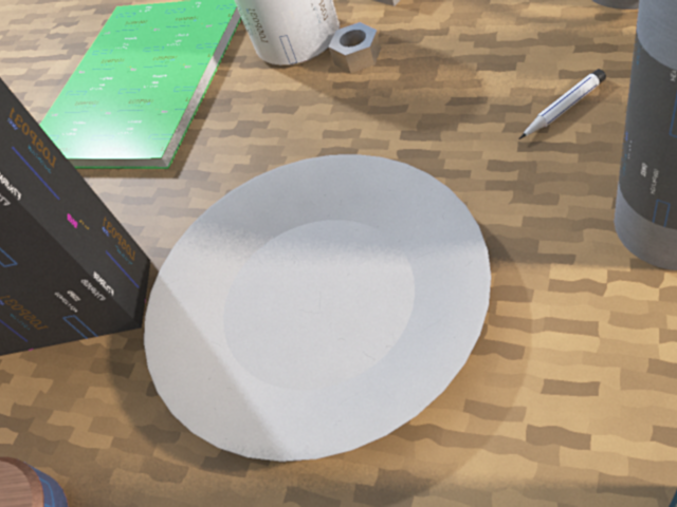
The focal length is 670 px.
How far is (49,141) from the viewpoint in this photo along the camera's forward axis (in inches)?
16.36

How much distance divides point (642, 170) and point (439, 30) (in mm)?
292

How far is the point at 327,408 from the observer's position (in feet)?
1.314

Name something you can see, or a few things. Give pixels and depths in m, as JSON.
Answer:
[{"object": "book", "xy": [141, 83], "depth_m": 0.639}, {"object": "box", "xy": [0, 221], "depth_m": 0.385}, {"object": "pen", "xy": [566, 101], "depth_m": 0.497}, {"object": "plate", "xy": [317, 307], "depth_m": 0.451}]

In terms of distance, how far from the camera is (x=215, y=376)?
43.3 centimetres

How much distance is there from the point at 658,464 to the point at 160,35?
584mm

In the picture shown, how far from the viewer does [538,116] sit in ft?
1.626

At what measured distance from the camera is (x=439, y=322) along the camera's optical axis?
413mm

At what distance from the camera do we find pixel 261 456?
1.252ft

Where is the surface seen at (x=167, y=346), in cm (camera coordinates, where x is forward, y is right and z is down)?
(44.8, -11.3, 6.2)

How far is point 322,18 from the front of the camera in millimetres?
594

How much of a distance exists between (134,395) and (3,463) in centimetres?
8.5

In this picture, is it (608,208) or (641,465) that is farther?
(608,208)

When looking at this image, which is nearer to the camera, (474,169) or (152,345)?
(152,345)

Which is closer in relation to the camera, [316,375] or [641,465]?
[641,465]

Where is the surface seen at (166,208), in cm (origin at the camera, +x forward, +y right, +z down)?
(55.1, -14.0, -3.7)

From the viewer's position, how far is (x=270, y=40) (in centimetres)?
59.6

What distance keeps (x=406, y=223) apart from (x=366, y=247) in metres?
0.033
